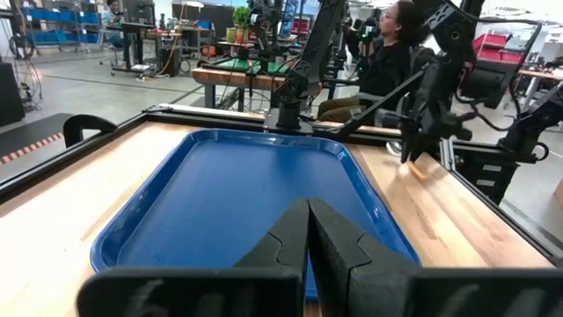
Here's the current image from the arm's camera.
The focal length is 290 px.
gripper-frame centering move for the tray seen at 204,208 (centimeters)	12.2 to the left / 14.4 down
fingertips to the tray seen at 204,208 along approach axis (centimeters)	25.6
